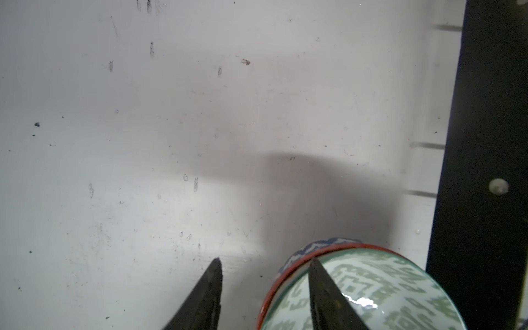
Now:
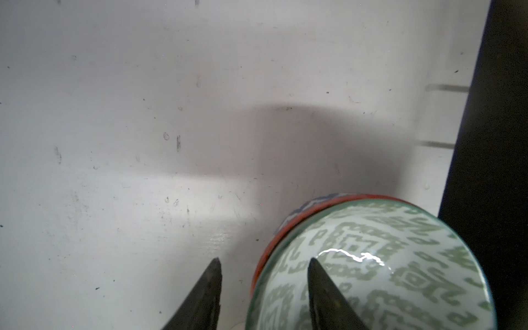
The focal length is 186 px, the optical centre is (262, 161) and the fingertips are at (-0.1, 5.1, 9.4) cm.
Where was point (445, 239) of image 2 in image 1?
[430, 289]
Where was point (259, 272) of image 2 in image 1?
[266, 309]
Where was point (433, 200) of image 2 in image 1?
[421, 251]
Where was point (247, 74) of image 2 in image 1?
[257, 129]
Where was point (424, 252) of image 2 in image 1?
[414, 298]
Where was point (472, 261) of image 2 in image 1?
[455, 311]
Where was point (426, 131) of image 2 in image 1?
[413, 182]
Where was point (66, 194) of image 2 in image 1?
[92, 225]
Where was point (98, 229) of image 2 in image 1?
[116, 259]
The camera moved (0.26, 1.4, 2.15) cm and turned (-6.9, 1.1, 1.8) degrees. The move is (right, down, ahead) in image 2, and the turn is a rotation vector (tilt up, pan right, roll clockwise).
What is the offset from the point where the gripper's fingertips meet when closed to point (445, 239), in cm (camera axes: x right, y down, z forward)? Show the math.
Same point in image 1: (430, 289)
Lens distortion: small
Without the rotation = (430, 289) rotated by (6.9, -1.1, -1.8) degrees = (416, 252)
Parallax in x = 416 - 445 = -29 px
Pixels from centre = 416 - 262 = 154 px
Depth = (focal length · move right - pixels from centre · move ahead) / parallax = (186 · 0.26 - 154 · 2.15) / (-29) = (48.36 - 331.1) / (-29) = -282.74 / (-29) = 9.7 cm
Right of the camera ≈ 9.5 cm
Down from the camera ≈ 3.9 cm
From the fingertips = (right, down, depth) - fingertips = (9.5, 3.9, 9.7) - (-0.1, 5.1, 9.4) = (9.6, -1.2, 0.3) cm
Between the fingers? no
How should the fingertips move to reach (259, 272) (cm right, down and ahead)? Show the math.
Same point in image 1: (266, 309)
Lens distortion: small
Without the rotation = (266, 309) rotated by (6.9, -1.1, -1.8) degrees = (266, 275)
Parallax in x = 266 - 259 = 7 px, too small to triangulate
Depth by eye ≈ 10.1 cm
Right of the camera ≈ -0.2 cm
Down from the camera ≈ 5.7 cm
From the fingertips = (right, down, depth) - fingertips = (-0.2, 5.7, 10.1) - (-0.1, 5.1, 9.4) = (-0.1, 0.6, 0.7) cm
Between the fingers? yes
